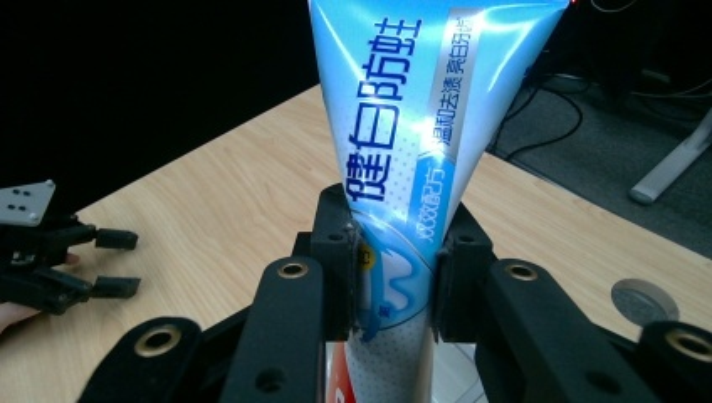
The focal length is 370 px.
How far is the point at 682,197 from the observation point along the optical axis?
3.847 ft

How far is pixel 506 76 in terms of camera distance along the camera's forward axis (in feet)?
0.255

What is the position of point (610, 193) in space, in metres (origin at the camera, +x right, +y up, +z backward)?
(0.858, 0.029, -1.211)

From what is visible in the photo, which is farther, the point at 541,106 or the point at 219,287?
the point at 541,106

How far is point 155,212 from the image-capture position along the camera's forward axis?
0.469 m

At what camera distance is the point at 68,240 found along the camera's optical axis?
37.6cm

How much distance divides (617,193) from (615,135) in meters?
0.338

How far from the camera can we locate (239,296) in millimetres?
367

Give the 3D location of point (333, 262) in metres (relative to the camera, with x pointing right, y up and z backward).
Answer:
(-0.005, -0.013, -0.079)

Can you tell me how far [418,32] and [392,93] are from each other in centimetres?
1.4

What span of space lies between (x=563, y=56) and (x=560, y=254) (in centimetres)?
169.5

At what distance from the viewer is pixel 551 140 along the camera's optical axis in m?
1.429

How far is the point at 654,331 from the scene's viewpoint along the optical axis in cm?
6.1

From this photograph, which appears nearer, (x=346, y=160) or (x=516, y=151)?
(x=346, y=160)

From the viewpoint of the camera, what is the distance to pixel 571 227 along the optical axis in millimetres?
380

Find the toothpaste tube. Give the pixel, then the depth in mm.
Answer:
[403,143], 80 mm

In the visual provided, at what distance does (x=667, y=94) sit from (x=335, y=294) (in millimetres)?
1956
